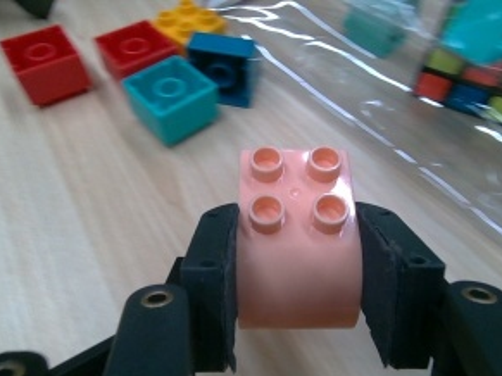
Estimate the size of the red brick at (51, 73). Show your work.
True size ≈ 3.7 cm
Edge pixels: (31, 33), (63, 98)
Size in pixels = √((63 − 31)² + (98 − 33)²) = 72 px
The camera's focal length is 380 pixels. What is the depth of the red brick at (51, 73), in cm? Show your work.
Distance from the camera = focal length × true size ÷ size in pixels = 380 × 3.7 ÷ 72 = 19.5 cm
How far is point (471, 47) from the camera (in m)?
0.173
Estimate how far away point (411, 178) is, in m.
0.176
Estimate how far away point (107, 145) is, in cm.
18.1
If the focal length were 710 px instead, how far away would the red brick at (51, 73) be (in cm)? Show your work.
Distance from the camera = focal length × true size ÷ size in pixels = 710 × 3.7 ÷ 72 = 36.5 cm
